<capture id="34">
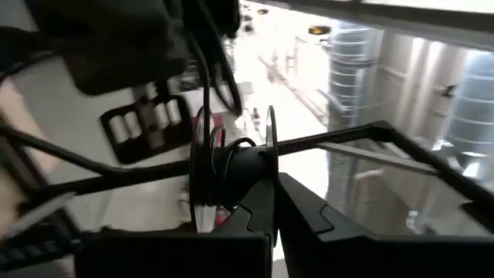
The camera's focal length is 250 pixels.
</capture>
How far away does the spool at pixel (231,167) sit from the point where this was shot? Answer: 0.12 meters
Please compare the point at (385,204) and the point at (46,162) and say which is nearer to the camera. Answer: The point at (46,162)
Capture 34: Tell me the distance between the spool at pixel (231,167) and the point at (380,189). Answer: 2.59 meters
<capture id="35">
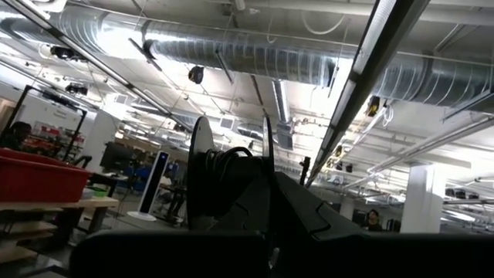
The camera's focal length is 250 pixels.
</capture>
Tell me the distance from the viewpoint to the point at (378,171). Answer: 5.71 meters
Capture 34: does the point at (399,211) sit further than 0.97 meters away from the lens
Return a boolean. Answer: True
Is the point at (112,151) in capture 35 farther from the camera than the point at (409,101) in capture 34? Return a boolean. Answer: True
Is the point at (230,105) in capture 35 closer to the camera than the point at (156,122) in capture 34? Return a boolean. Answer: False
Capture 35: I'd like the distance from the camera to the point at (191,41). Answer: 2.86 meters
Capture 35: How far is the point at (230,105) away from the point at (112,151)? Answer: 2.45 meters
